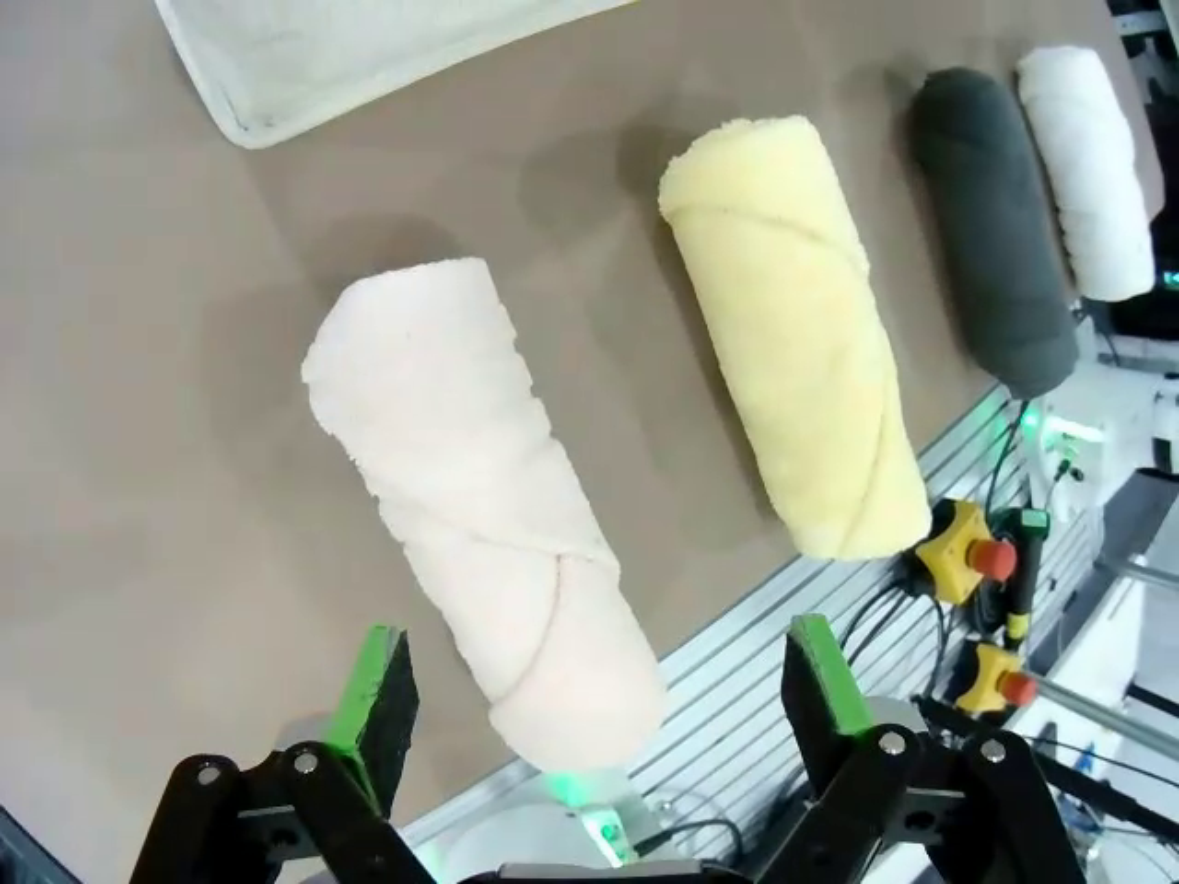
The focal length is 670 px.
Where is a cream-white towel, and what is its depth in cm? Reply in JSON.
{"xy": [463, 477], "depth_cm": 22.1}
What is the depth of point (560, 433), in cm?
30.4
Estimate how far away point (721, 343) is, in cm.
30.1
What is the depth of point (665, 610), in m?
0.341
